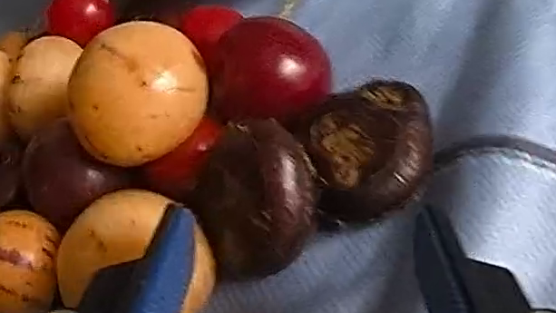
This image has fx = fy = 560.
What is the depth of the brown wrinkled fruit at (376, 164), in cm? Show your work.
Physical size ≈ 3.8 cm
Edge pixels: (356, 89), (389, 211)
Size in pixels = √((389 − 356)² + (211 − 89)²) = 126 px
Depth = focal length × physical size / size in pixels = 560 × 3.8 / 126 = 16.9 cm
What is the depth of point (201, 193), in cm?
15.7
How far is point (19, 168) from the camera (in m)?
0.185
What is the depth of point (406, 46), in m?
0.210
